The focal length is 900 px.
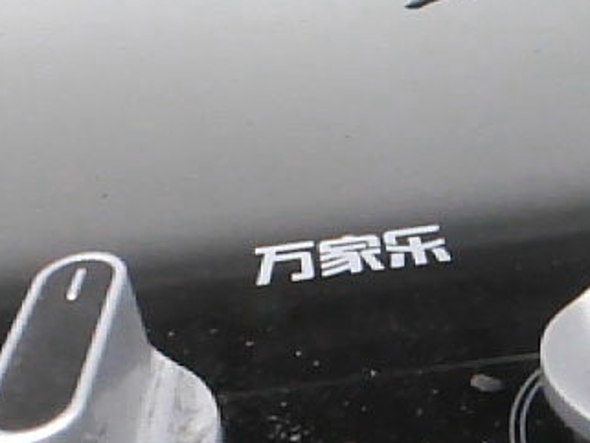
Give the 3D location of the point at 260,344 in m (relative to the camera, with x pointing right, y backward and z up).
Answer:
(-0.008, -0.203, -0.028)

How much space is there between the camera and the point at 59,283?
15.5cm

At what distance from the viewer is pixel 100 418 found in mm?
134

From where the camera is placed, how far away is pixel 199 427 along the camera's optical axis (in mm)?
154

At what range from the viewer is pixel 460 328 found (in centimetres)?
20.0

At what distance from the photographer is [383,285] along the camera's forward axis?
0.711 ft

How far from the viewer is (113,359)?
0.468 ft

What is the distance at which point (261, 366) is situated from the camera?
0.197m

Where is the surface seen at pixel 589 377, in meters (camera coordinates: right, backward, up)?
(0.049, -0.150, -0.026)

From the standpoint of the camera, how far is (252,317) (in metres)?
0.212

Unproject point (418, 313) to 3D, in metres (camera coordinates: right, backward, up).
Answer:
(0.028, -0.206, -0.021)

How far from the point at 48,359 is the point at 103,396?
0.010m

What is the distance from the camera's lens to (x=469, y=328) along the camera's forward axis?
19.9cm
